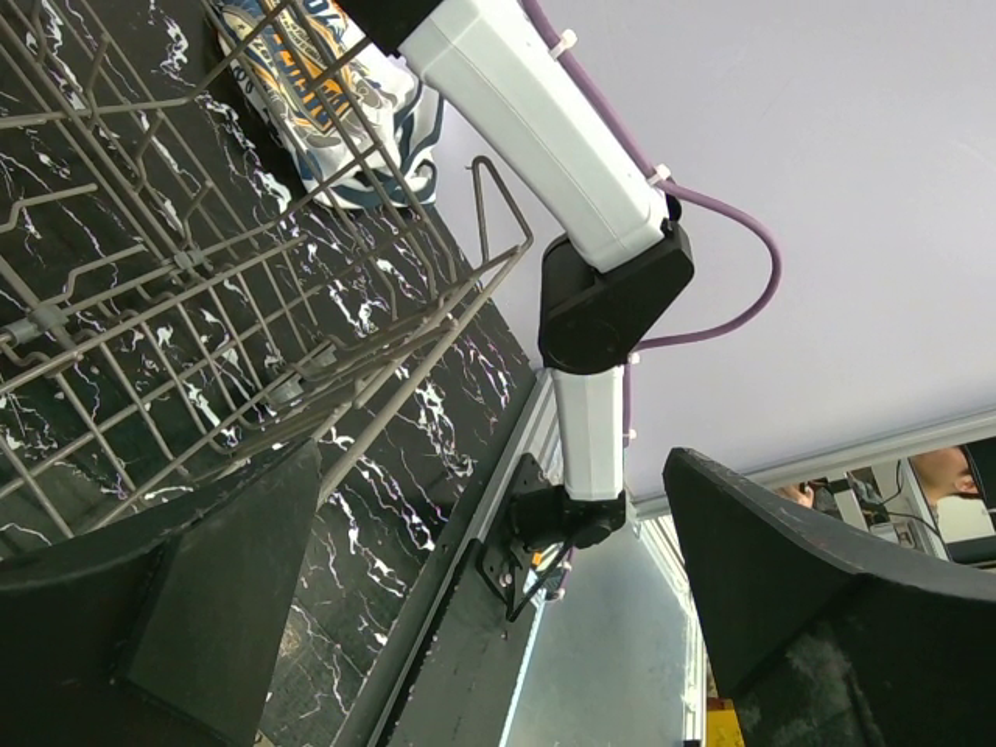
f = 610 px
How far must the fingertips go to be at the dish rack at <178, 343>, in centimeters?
about 36.0cm
